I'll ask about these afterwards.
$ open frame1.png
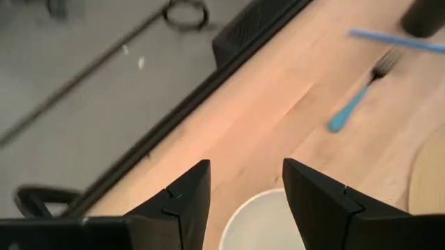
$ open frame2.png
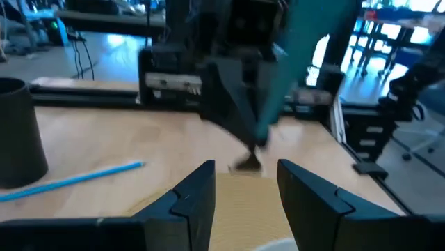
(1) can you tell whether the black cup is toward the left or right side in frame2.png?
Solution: left
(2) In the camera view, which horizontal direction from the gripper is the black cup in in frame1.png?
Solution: right
